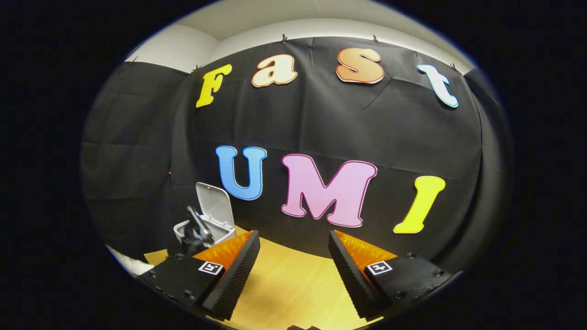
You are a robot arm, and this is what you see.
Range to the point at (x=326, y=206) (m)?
0.510 m from the camera.
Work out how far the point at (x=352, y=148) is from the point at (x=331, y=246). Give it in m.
~0.373 m
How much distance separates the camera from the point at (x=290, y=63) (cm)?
44.0 cm or so.
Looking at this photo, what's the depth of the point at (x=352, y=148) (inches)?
Roughly 16.9 in from the viewpoint.
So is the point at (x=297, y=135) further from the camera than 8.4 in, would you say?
yes
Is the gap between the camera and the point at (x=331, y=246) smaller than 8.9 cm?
no
